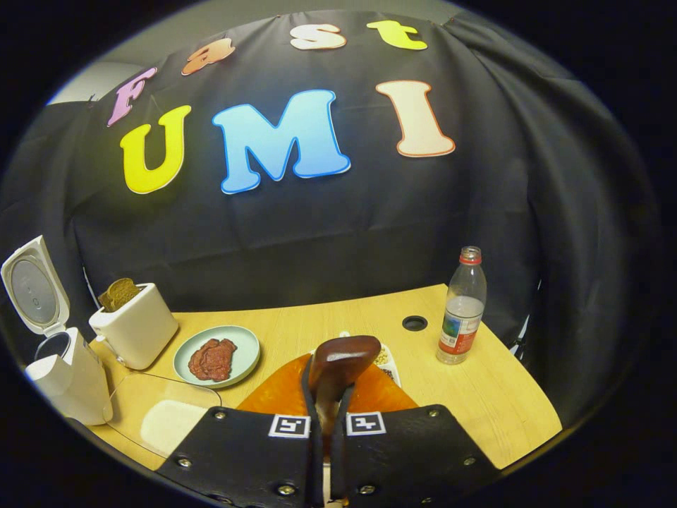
Prompt: farther from camera: the white toaster near (137, 328) or the spot at (142, 204)?
Response: The spot at (142, 204).

Prompt: How much further from the lens than the dark wooden spoon near (340, 359) is the spot at (168, 228)? Roughly is fine.
Response: 468 mm.

Prompt: Where along the depth axis is the spot at (328, 237), counting from the camera? Roughly is fine.
Response: 579 mm.

